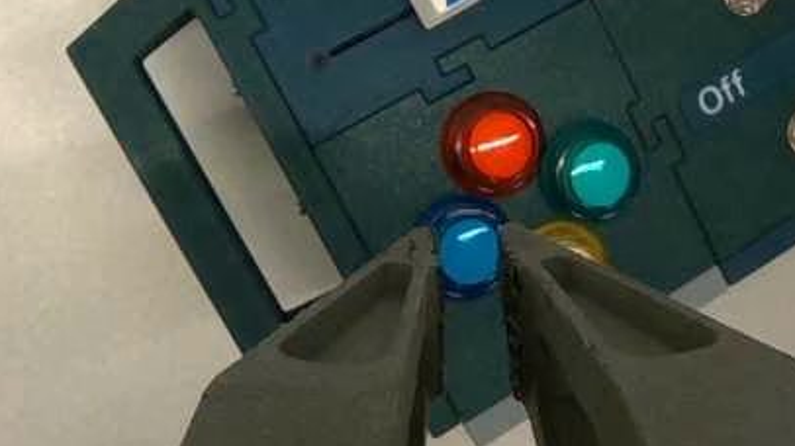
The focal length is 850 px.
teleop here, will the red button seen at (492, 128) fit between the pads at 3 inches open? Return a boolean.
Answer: true
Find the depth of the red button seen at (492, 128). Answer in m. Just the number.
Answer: 0.257
